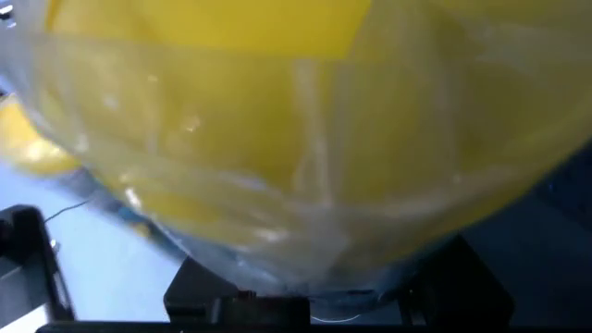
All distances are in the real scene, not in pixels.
how far away is the spot at x=500, y=252 from the spot at x=585, y=193
Roughly is fine. -> 8 cm
If I'm looking through this camera, how far away is the spot at x=561, y=232? Roughly is fine. -> 26 cm
distance from the spot at x=548, y=313 to the spot at x=561, y=232? Roughly is fine. -> 7 cm
Is the gap between the camera and the spot at x=533, y=234 smaller than 10 cm? (Y/N) -> N
